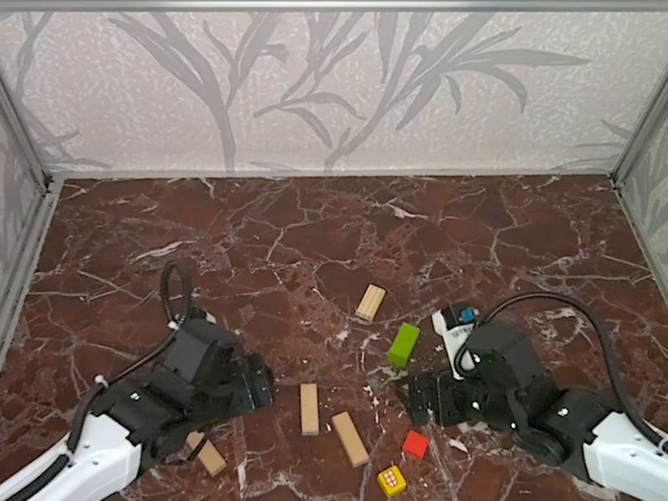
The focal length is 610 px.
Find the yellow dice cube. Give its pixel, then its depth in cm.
(392, 480), 84.0 cm
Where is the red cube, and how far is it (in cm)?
(416, 444), 88.7 cm
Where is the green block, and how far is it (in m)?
(404, 342), 0.978 m
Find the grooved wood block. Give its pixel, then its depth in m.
(374, 294), 1.046 m
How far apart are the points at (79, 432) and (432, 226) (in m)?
0.783
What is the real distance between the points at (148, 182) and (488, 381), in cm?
81.4
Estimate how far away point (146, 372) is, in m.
0.648
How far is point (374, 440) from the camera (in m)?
0.896
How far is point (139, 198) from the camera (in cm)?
121.1
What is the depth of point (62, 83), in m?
1.108
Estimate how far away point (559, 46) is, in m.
1.071
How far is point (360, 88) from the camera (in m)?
1.134
